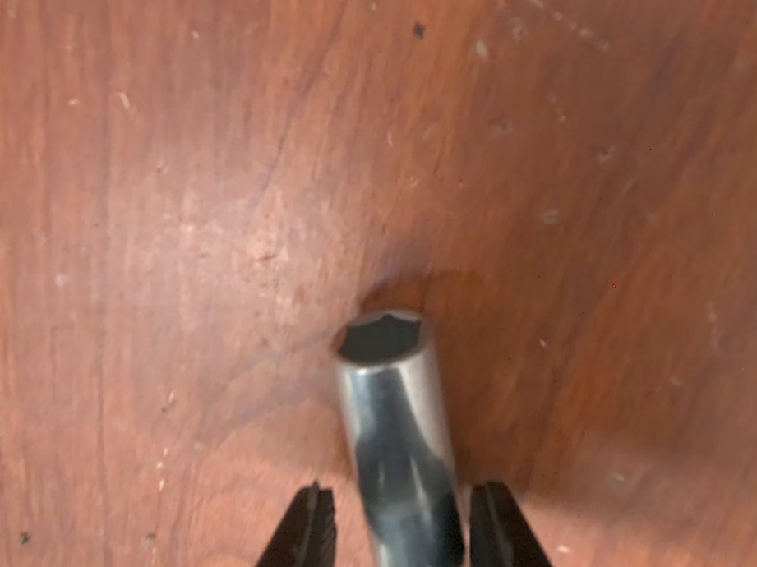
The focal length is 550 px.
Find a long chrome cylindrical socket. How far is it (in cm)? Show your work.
Location: (385, 360)
Edge pixels: (358, 477), (453, 461)
Size in pixels = √((453 − 358)² + (477 − 461)²) = 96 px
Physical size ≈ 1.5 cm
Distance from the camera = focal length × physical size ÷ size in pixels = 550 × 1.5 ÷ 96 = 8.6 cm
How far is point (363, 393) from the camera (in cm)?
8.1
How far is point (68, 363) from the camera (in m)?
0.106
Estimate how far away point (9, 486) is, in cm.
11.7
